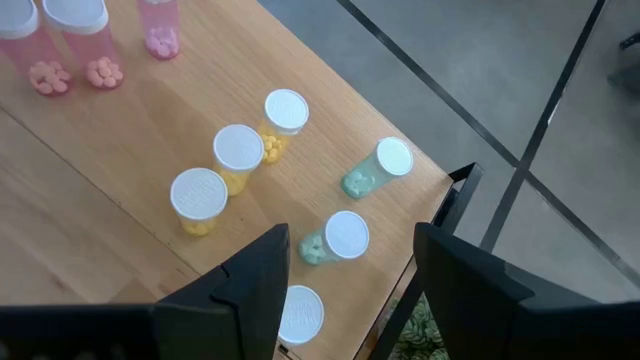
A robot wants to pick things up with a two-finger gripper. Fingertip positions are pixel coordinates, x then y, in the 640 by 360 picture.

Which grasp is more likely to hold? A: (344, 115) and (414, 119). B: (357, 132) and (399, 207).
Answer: B

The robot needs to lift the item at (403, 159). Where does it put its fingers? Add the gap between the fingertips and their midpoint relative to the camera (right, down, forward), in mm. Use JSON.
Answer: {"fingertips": [[352, 143], [393, 199]], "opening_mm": 49, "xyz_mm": [34, -7, 232]}

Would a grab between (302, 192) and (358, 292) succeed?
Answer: Yes

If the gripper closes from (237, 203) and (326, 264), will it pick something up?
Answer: No

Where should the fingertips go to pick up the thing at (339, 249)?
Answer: [[313, 207], [343, 279]]

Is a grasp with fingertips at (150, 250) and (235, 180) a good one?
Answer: No

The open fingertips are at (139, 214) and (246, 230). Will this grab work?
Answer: Yes

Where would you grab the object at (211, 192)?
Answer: [[150, 166], [245, 252]]

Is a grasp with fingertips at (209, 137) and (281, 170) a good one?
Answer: No

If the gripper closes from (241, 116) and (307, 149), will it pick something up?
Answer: Yes

